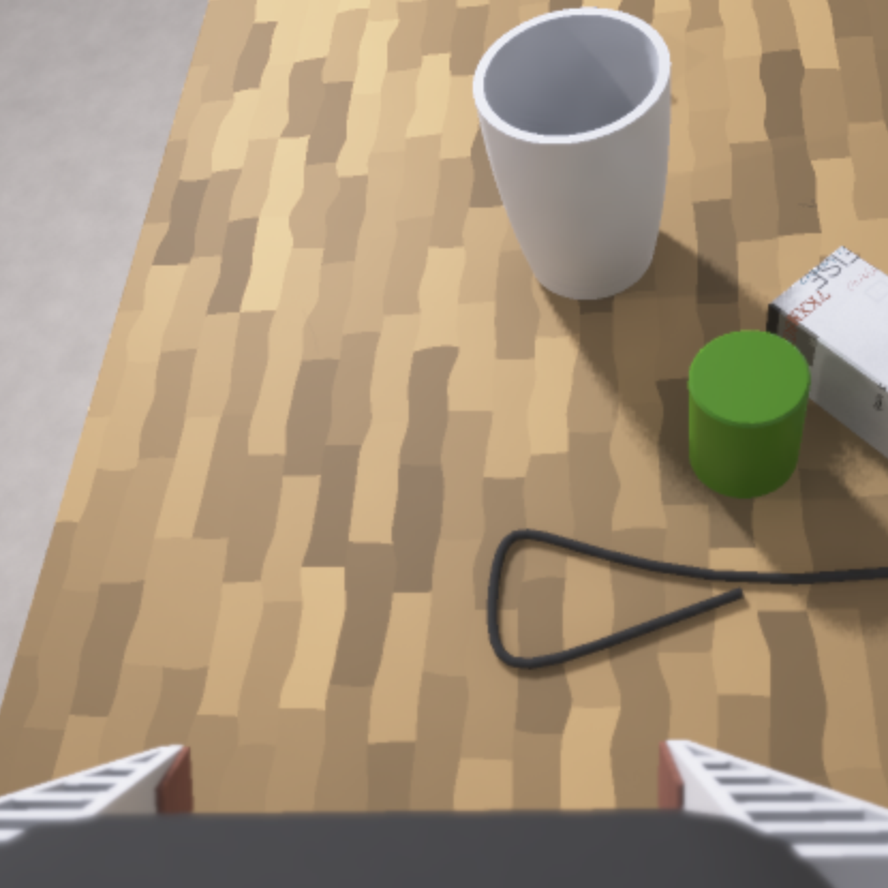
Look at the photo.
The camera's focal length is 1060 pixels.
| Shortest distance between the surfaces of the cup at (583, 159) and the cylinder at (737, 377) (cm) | 5 cm |
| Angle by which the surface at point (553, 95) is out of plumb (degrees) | 3° |
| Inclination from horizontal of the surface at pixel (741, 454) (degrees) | 90° |
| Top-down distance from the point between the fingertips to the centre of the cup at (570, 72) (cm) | 21 cm |
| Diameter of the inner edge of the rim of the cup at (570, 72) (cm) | 5 cm |
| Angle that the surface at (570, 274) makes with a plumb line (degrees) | 9° |
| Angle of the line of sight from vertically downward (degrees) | 34° |
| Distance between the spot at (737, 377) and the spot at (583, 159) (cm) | 7 cm |
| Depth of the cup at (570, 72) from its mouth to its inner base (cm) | 7 cm |
